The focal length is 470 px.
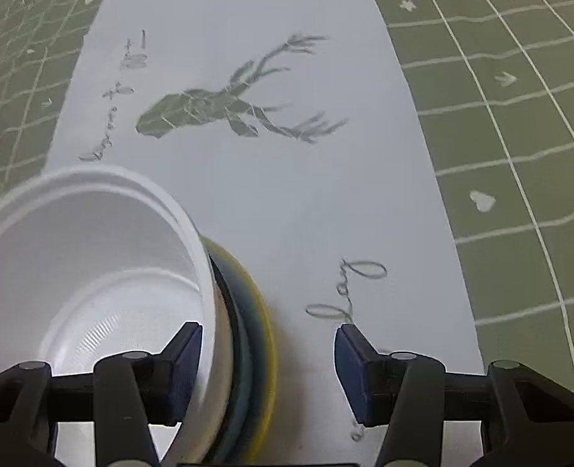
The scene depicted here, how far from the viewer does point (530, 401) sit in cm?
8.0

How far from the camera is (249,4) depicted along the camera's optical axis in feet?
1.35

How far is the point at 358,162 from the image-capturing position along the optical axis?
29.2cm

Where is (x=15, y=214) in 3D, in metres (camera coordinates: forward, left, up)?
(0.170, 0.111, 0.007)

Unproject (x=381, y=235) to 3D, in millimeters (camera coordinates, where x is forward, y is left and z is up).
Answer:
(263, -54, -1)

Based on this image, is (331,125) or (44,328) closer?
(44,328)

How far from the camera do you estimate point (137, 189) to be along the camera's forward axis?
0.539 feet

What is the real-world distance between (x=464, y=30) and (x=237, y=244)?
246 millimetres

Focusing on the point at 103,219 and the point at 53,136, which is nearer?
the point at 103,219

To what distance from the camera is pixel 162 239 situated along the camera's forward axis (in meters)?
0.18

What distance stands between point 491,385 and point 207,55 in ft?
1.20

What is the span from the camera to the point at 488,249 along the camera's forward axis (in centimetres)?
24.4

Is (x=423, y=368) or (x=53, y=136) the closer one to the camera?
(x=423, y=368)

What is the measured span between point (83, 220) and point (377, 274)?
15.3cm

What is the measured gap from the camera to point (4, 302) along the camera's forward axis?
17.8cm

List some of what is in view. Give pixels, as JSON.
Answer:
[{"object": "stacked yellow-rimmed plates", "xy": [256, 321]}]

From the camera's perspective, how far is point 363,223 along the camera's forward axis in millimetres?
270
